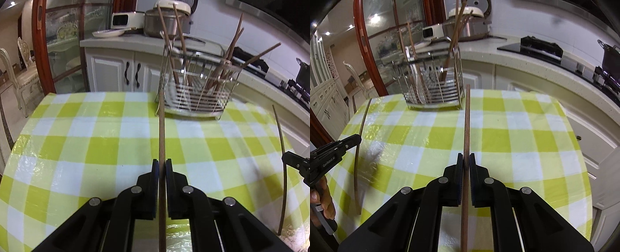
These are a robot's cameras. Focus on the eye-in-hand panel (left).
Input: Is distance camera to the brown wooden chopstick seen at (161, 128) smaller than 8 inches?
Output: yes
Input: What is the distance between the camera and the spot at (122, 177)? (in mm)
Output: 189 millimetres
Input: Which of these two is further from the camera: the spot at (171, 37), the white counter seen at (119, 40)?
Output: the spot at (171, 37)
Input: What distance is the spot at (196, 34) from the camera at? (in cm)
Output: 81.7 centimetres
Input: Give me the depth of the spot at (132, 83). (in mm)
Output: 664 millimetres
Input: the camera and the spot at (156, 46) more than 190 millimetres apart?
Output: yes
